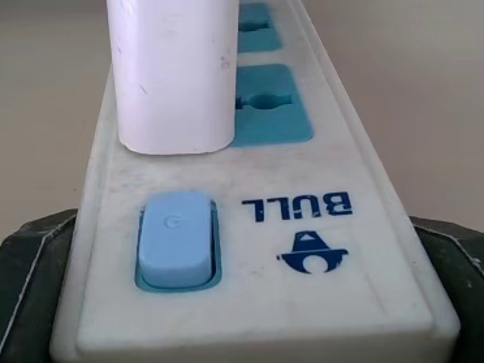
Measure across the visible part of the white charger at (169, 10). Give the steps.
Actual size ≈ 2.2 cm
Edge pixels: (108, 10), (238, 10)
Size in pixels = 238 - 108 = 130 px
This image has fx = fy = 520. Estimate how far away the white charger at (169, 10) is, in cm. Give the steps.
Depth = focal length · actual size / size in pixels = 520 · 2.2 / 130 = 8.8 cm
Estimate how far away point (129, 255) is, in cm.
7.9
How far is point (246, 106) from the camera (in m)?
0.108
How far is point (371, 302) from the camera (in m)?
0.069
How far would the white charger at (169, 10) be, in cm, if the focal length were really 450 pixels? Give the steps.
Depth = focal length · actual size / size in pixels = 450 · 2.2 / 130 = 7.6 cm
